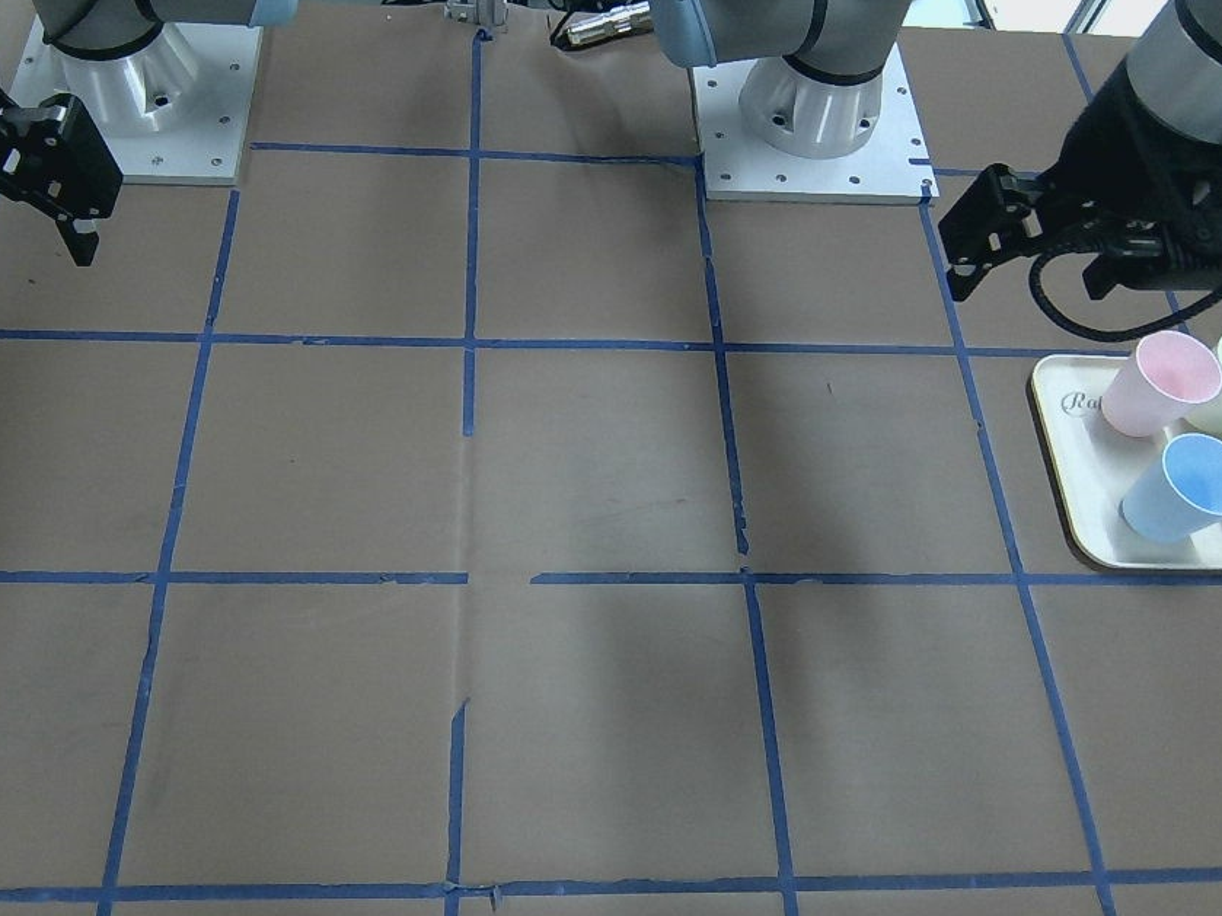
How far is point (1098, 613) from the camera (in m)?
0.864
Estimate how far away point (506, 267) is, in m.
1.017
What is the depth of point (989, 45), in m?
1.218
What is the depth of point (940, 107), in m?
1.161
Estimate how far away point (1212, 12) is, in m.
0.433
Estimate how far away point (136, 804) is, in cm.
75.0
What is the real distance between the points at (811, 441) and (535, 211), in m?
0.370
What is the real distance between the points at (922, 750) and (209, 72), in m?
0.979
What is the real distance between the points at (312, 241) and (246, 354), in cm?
15.1
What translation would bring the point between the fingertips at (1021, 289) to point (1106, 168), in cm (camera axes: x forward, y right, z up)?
-13.5, -2.1, 4.2
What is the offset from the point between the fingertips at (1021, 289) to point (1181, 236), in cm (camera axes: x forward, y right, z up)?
-17.7, -0.9, 0.0
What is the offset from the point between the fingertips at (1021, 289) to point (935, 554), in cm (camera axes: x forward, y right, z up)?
24.0, 3.7, -19.8
